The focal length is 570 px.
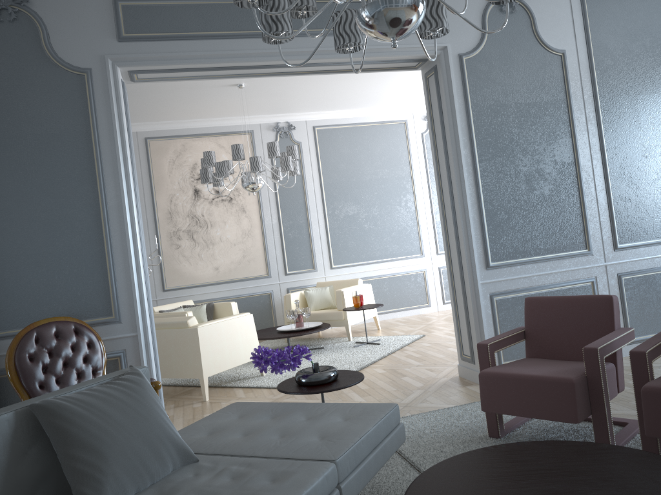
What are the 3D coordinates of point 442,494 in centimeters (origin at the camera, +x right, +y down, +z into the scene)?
(33, 76, 170)

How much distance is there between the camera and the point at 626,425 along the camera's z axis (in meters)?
2.63

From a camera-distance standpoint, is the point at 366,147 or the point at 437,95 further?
the point at 366,147

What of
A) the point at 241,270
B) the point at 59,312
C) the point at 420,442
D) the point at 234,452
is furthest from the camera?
the point at 241,270

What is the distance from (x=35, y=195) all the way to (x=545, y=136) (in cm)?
322

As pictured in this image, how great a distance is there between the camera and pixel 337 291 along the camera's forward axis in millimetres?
6125

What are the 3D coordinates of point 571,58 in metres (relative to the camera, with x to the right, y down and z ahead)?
(1.69, -1.25, 4.01)

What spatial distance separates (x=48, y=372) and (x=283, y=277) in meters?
4.39

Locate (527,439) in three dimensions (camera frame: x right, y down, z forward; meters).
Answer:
(0.92, 0.94, 2.66)

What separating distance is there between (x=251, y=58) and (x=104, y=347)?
1881 millimetres

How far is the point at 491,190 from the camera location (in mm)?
3805

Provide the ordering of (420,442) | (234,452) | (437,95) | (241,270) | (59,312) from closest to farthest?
(234,452), (420,442), (59,312), (437,95), (241,270)

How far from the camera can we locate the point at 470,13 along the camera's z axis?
12.6 feet

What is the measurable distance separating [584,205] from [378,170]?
12.3 ft

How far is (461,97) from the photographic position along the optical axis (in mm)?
3784

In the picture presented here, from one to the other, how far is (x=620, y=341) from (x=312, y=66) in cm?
237

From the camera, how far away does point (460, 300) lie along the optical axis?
3897 mm

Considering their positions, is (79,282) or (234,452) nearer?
(234,452)

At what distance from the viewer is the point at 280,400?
156 inches

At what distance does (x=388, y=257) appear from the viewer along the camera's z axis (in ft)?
24.5

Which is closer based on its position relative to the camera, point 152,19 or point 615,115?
point 152,19

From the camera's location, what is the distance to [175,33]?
335cm

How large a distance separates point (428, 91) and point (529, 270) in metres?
1.41
